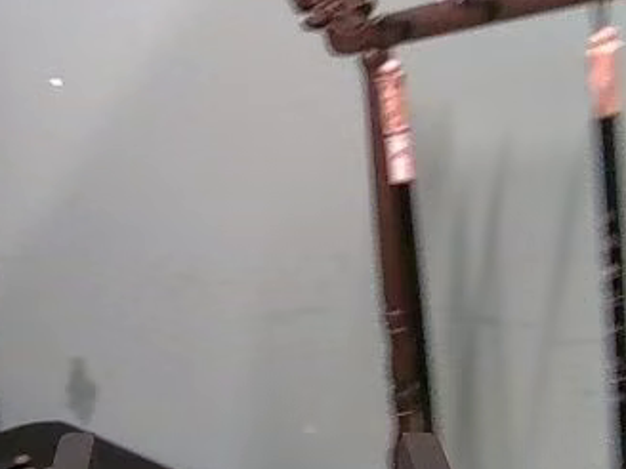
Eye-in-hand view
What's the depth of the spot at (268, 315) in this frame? In this image, the depth of the spot at (268, 315) is roughly 561 millimetres.
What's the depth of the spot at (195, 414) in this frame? In this image, the depth of the spot at (195, 414) is roughly 639 millimetres.
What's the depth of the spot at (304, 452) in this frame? In this image, the depth of the spot at (304, 452) is roughly 558 millimetres.
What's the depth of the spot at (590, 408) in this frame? In this image, the depth of the spot at (590, 408) is roughly 411 millimetres.
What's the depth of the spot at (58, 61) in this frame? In this image, the depth of the spot at (58, 61) is roughly 675 millimetres.
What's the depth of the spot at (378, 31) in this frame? In this image, the depth of the spot at (378, 31) is roughly 321 millimetres.
